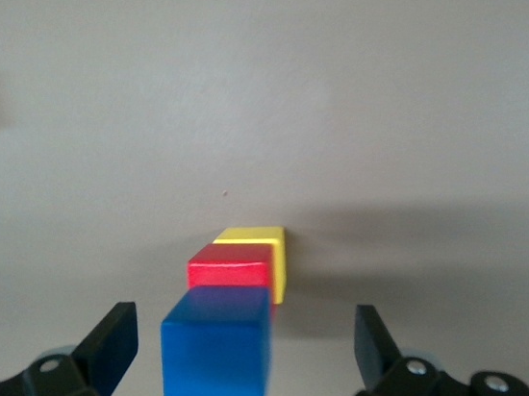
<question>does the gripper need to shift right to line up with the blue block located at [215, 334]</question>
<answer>no</answer>
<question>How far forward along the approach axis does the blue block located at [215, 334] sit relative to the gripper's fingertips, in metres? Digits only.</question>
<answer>0.007</answer>
